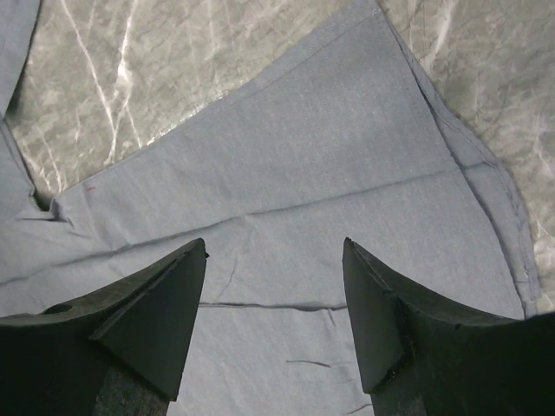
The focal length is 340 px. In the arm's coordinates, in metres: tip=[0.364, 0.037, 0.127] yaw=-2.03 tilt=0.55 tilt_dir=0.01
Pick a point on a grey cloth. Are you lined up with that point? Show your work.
Grey cloth: at (340, 145)
Going straight down, the gripper lands at: (319, 174)
Error right in the image ~ 0.014 m
Error up in the image ~ 0.022 m
Image right, in the arm's axes = (cos(yaw), sin(yaw)) = (cos(-2.03), sin(-2.03)) = (-0.443, -0.896)
Image up, in the arm's axes = (-sin(yaw), cos(yaw)) = (0.896, -0.443)
Move = error right * image right + error up * image up = 0.014 * (-0.443, -0.896) + 0.022 * (0.896, -0.443) = (0.014, -0.022) m
New position = tip + move = (0.364, 0.037) + (0.014, -0.022) = (0.378, 0.015) m
Distance to move = sqrt(0.014**2 + (-0.022)**2) = 0.026 m
Lined up (within 0.02 m)? 0.026 >= 0.02, so no
